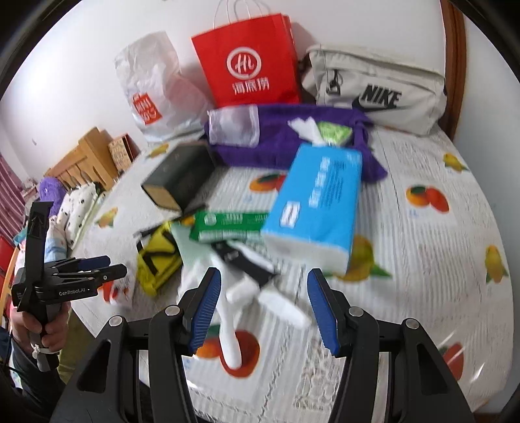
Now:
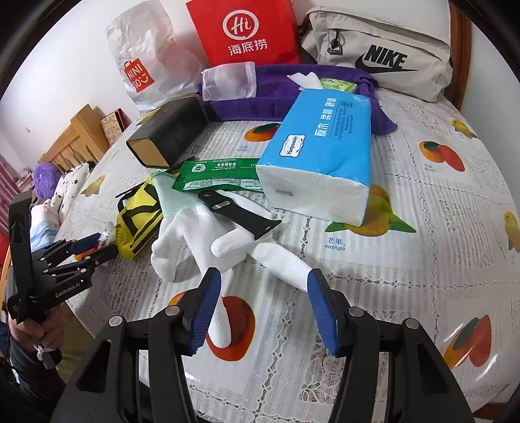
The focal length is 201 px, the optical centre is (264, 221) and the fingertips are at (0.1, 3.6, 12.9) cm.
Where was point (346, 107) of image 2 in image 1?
[338, 169]
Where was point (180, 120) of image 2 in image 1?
[190, 168]
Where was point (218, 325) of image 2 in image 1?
[230, 348]
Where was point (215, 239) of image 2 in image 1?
[228, 287]
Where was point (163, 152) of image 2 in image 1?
[176, 198]
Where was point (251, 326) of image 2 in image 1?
[256, 352]
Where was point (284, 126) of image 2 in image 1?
[284, 191]
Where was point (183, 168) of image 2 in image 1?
[196, 219]
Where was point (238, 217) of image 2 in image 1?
[245, 267]
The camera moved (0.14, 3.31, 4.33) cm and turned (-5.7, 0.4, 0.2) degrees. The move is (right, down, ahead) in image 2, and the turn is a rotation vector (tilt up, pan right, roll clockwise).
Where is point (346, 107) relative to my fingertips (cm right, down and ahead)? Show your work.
In image 1: (338, 169)
Lens distortion: too large to triangulate
Estimated depth ≈ 16.6 cm
Right of the camera ≈ 8.3 cm
Down from the camera ≈ -11.4 cm
From the fingertips = (right, down, depth) - fingertips = (8.3, -11.4, 16.6) - (0.1, 3.6, 12.9) = (8.2, -15.0, 3.7) cm
Would the fingertips close on that exact spot? no
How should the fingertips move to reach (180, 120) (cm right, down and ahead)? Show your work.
In image 1: (190, 168)
Lens distortion: too large to triangulate
Estimated depth ≈ 25.1 cm
Right of the camera ≈ -12.4 cm
Down from the camera ≈ -14.9 cm
From the fingertips = (right, down, depth) - fingertips = (-12.4, -14.9, 25.1) - (0.1, 3.6, 12.9) = (-12.5, -18.5, 12.2) cm
Would the fingertips close on that exact spot? no
